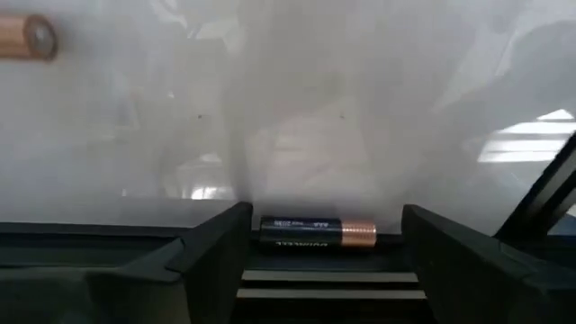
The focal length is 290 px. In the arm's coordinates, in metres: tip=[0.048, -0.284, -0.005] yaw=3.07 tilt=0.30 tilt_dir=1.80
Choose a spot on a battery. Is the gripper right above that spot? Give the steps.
Battery: at (284, 230)
Spot straight below the gripper: (313, 200)
Offset right in the image ≈ -0.013 m
Offset up in the image ≈ -0.006 m
Image right, in the arm's axes = (cos(yaw), sin(yaw)) = (cos(3.07), sin(3.07)) = (-0.997, 0.072)
Image up, in the arm's axes = (-sin(yaw), cos(yaw)) = (-0.072, -0.997)
Move = offset right · image right + offset up · image up = -0.013 · (-0.997, 0.072) + (-0.006) · (-0.072, -0.997) = (0.013, 0.005) m
Target = tip + move = (0.048, -0.284) + (0.013, 0.005) = (0.061, -0.279) m
Length of the move = √(0.013² + 0.005²) = 0.014 m
Lined up (within 0.02 m)? 0.014 < 0.02, so yes
